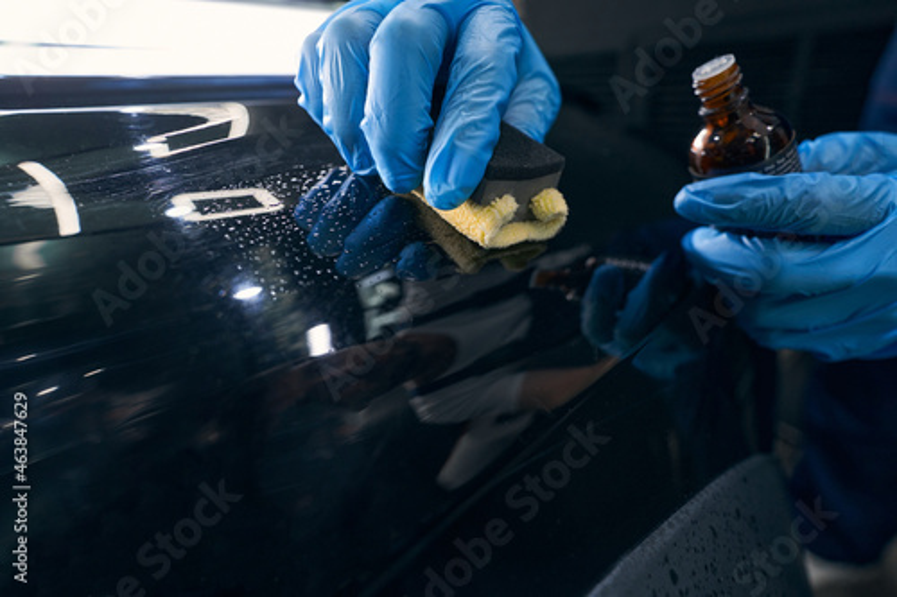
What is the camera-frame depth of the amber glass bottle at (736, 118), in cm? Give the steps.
Opposite edges: (729, 54), (729, 175)
True span parallel to the image plane ≈ 5.6 cm
Span in pixels = 175 - 54 = 121 px
Focal length ≈ 710 px
Distance = focal length × true span / span in pixels = 710 × 5.6 / 121 = 32.9 cm
